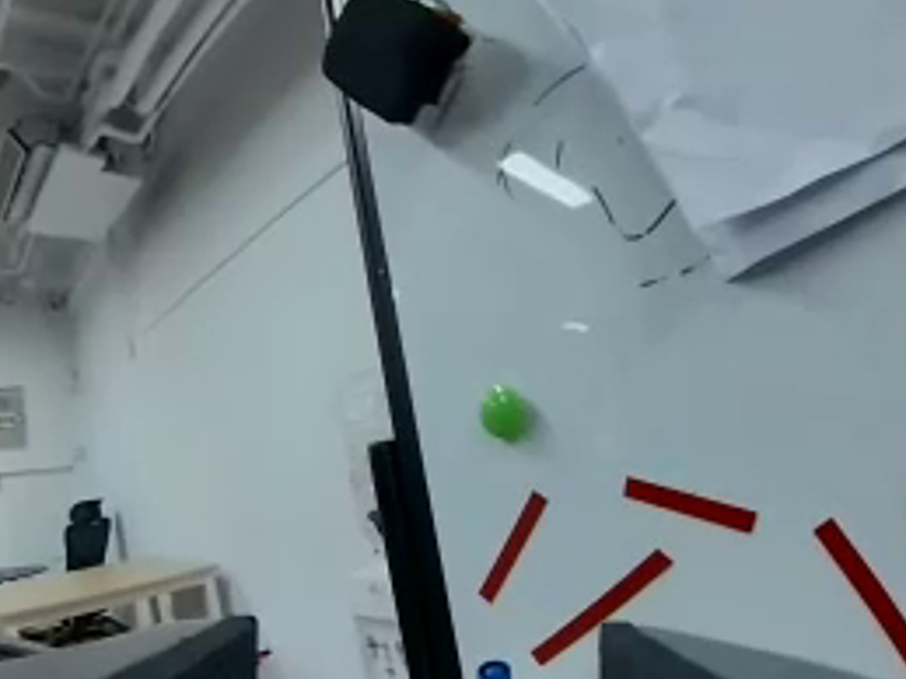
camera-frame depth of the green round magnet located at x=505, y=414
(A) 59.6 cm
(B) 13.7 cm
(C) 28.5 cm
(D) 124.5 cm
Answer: (C)
